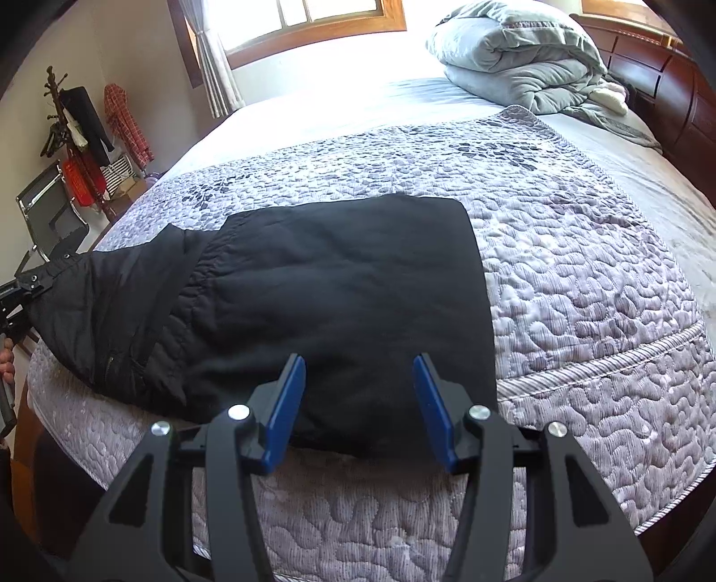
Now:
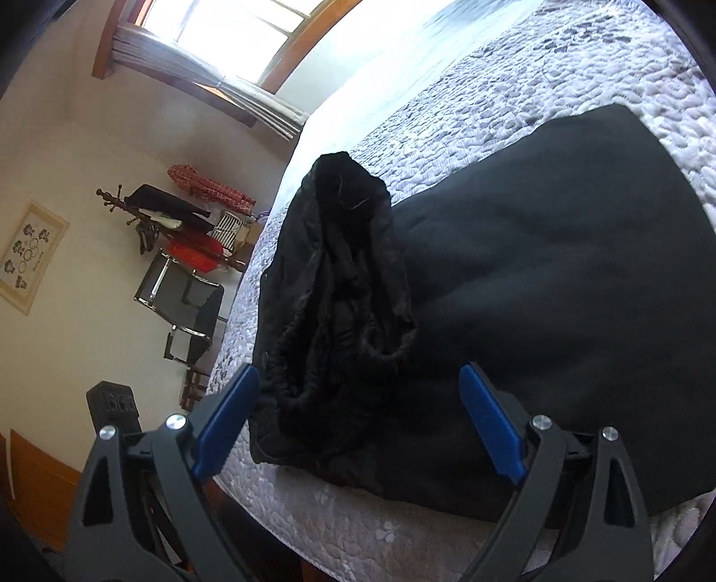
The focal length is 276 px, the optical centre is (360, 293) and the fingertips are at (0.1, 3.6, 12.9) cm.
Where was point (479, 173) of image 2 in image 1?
[329, 207]
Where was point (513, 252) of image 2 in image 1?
[320, 257]
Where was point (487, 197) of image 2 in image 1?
[324, 223]
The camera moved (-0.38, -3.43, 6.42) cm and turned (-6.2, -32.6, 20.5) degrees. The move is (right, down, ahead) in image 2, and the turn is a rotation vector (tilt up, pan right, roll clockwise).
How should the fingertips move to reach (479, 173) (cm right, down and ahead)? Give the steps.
Match in image 1: (329, 207)
Lens distortion: too large to triangulate
Estimated depth ≈ 14.5 cm
Right of the camera ≈ 7.3 cm
Down from the camera ≈ -7.3 cm
From the fingertips = (right, down, depth) - fingertips = (7.3, -7.3, 14.5) - (0.1, 3.6, 12.9) = (7.2, -10.9, 1.6) cm
Between the fingers? no
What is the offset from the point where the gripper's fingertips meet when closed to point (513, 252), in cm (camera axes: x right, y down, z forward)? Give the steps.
Match in image 1: (320, 257)
Lens distortion: too large to triangulate
Estimated depth ≈ 11.4 cm
Right of the camera ≈ 7.2 cm
Down from the camera ≈ -1.9 cm
From the fingertips = (right, down, depth) - fingertips = (7.2, -1.9, 11.4) - (0.1, 3.6, 12.9) = (7.1, -5.5, -1.5) cm
Between the fingers? no
